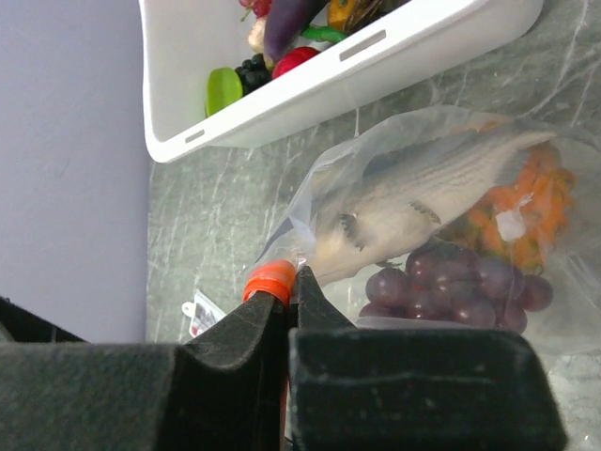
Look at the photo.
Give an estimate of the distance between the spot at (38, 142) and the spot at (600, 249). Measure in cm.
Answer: The distance from the spot at (38, 142) to the spot at (600, 249) is 78cm.
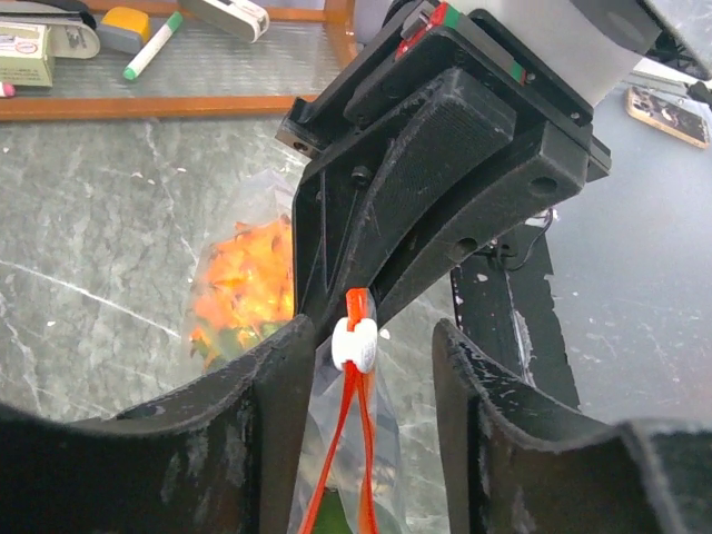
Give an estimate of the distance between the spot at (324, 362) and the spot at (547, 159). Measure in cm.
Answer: The distance from the spot at (324, 362) to the spot at (547, 159) is 10cm.
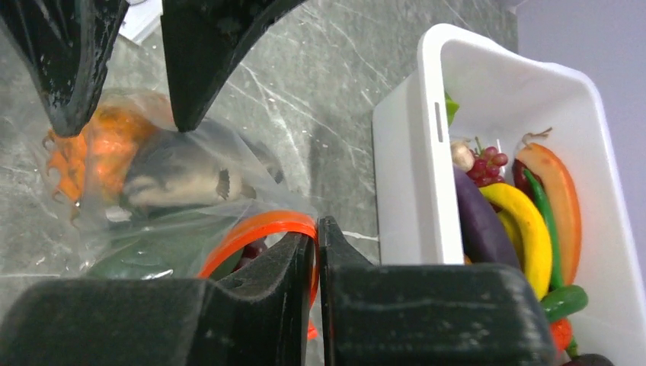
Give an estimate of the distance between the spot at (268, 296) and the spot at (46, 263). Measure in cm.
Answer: The distance from the spot at (268, 296) to the spot at (46, 263) is 30cm.
